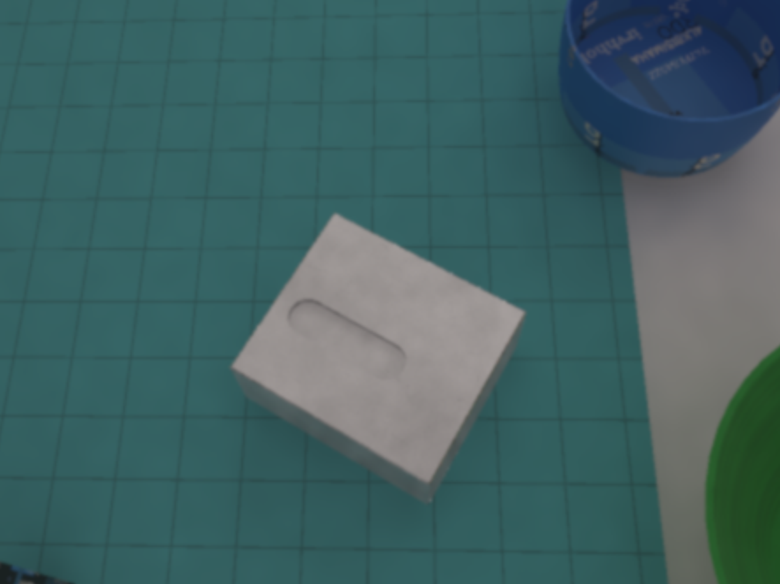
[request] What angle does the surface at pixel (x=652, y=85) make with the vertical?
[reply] About 90 deg.
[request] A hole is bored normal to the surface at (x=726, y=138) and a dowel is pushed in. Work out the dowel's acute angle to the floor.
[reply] About 3 deg.
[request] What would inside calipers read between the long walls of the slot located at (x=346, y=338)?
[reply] About 1.3 cm.
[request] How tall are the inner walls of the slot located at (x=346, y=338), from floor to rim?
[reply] About 0.3 cm.
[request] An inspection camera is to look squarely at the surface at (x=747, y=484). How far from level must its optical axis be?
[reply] About 31 deg.
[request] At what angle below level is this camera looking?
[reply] About 68 deg.
